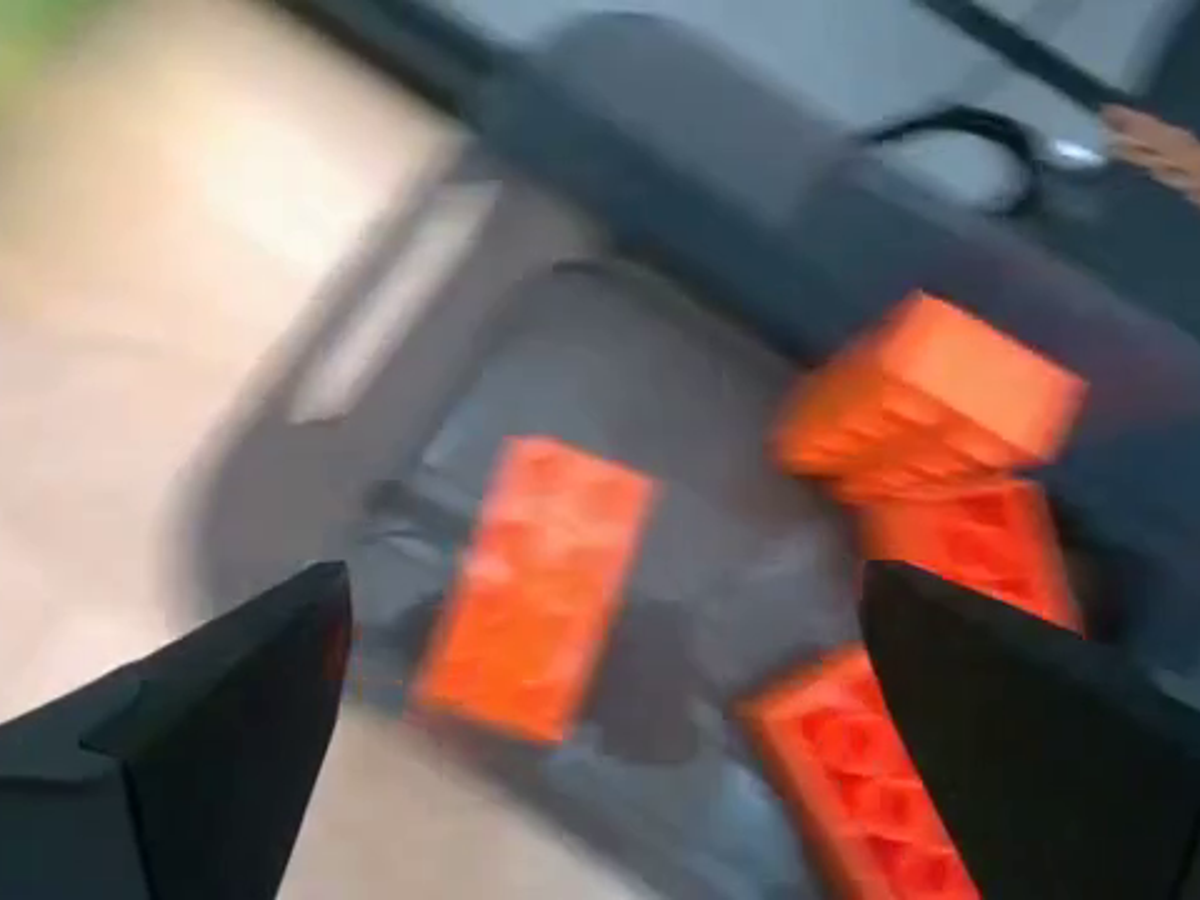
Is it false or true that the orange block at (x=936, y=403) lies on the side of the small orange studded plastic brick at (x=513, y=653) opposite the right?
false
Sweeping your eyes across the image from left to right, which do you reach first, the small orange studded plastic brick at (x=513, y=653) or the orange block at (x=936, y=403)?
the small orange studded plastic brick
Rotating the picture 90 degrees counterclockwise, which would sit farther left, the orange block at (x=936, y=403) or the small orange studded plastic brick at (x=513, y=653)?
the orange block
